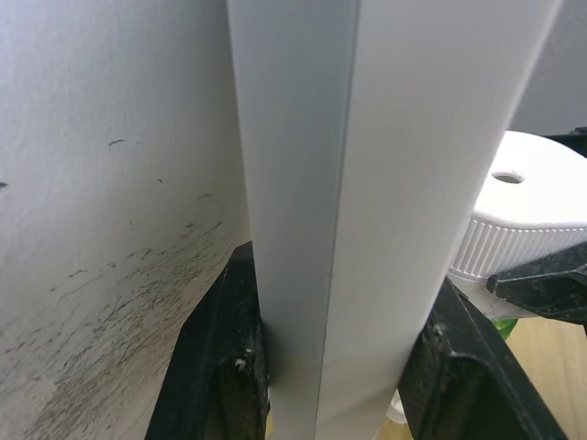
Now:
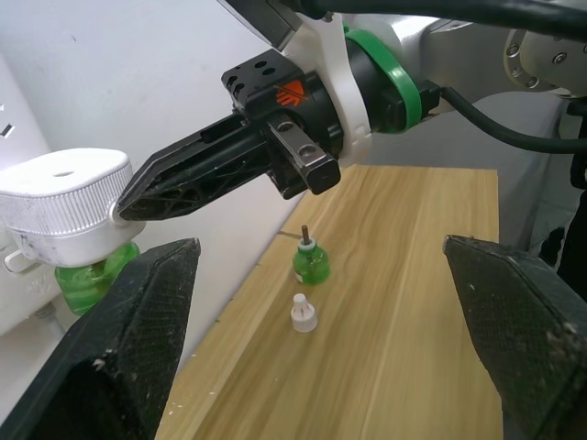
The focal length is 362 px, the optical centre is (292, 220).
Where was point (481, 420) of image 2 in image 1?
out of view
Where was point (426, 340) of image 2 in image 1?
out of view
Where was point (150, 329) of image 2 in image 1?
on the gripper
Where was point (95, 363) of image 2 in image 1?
on the gripper
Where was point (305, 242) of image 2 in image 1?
hidden
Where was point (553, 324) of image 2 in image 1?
on the gripper
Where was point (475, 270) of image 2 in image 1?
on the gripper
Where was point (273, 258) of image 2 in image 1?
hidden
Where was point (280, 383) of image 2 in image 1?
out of view
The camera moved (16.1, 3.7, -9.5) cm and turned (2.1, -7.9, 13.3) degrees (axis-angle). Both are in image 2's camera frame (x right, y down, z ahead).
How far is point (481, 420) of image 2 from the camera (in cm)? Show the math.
In image 1: out of view, so can't triangulate
Depth by eye ≈ 28.5 cm
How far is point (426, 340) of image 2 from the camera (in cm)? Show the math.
In image 1: out of view, so can't triangulate
Depth by eye ≈ 34.9 cm
